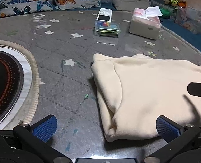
| depth to the glossy table at [68, 49] | 31 cm |
| depth to the cream garment at [151, 90] | 21 cm |
| depth to the spot at pixel [175, 135] | 10 cm |
| depth to the spot at pixel [59, 33] | 36 cm |
